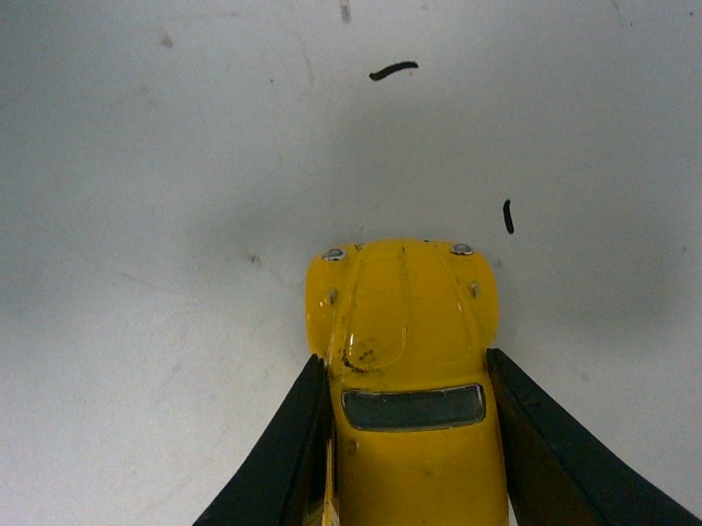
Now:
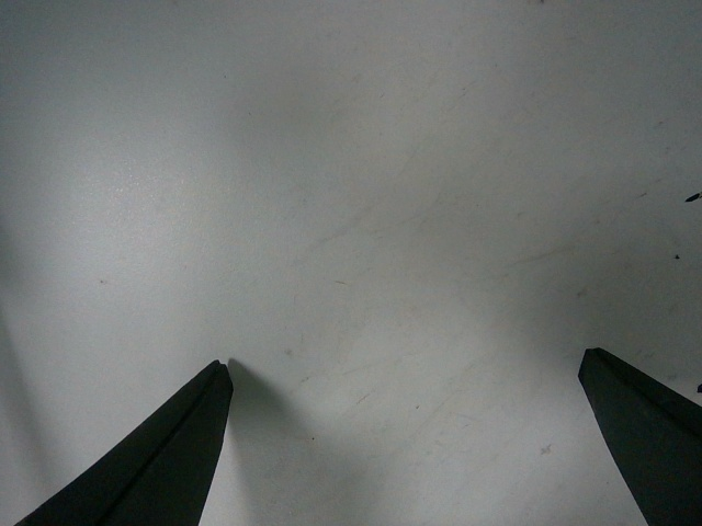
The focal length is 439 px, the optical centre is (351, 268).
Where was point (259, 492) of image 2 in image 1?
out of view
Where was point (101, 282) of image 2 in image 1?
out of view
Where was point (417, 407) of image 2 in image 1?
out of view
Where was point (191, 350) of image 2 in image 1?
out of view
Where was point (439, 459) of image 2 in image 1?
out of view
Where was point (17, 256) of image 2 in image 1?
out of view
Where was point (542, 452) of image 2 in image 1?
out of view
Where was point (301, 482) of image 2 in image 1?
out of view
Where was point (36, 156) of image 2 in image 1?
out of view
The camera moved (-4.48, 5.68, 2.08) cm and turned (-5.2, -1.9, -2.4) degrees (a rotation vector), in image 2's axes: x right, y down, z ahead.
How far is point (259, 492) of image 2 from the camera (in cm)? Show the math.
Same point in image 1: out of view, so can't triangulate
Depth by eye ≈ 10.6 cm
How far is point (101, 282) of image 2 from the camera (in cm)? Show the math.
Same point in image 1: out of view, so can't triangulate
Depth by eye ≈ 10.3 cm
